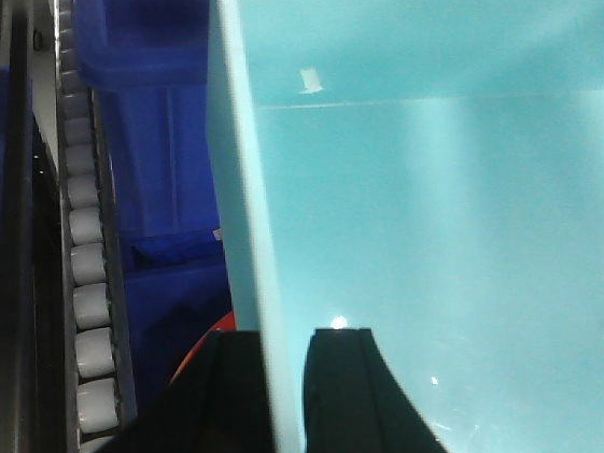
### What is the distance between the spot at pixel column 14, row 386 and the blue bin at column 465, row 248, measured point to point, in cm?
29.8 cm.

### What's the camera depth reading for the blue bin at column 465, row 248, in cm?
22.5 cm.

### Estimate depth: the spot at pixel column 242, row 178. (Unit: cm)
11.4 cm.

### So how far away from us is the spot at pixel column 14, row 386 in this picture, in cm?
34.5 cm.

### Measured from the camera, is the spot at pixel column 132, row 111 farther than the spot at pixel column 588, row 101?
Yes.

